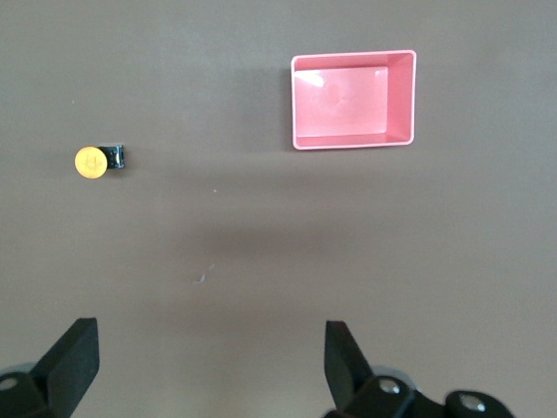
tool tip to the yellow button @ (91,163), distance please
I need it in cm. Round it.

36 centimetres

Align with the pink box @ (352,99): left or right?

right

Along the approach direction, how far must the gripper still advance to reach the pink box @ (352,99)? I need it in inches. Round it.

15 inches

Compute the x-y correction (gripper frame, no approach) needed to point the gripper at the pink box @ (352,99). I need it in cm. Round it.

right 16 centimetres and up 14 centimetres

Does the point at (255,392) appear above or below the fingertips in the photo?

below

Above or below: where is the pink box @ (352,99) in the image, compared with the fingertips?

above

